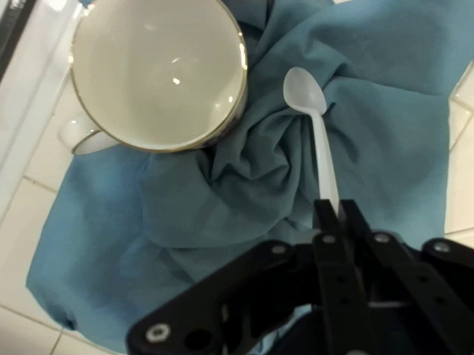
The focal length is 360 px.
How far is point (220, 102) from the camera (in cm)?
19.5
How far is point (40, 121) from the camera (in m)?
0.29
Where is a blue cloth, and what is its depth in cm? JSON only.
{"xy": [158, 215], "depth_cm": 25.1}
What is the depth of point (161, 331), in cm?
8.5
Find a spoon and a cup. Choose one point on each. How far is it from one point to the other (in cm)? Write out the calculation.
Spoon: at (303, 95), depth ≈ 23.8 cm
Cup: at (158, 70), depth ≈ 20.1 cm
Offset across the image ≈ 8.3 cm
Depth offset = 23.8 - 20.1 = 3.7 cm
Total distance = √(offset across the image² + depth offset²) = √(8.3² + 3.7²) = 9.1 cm
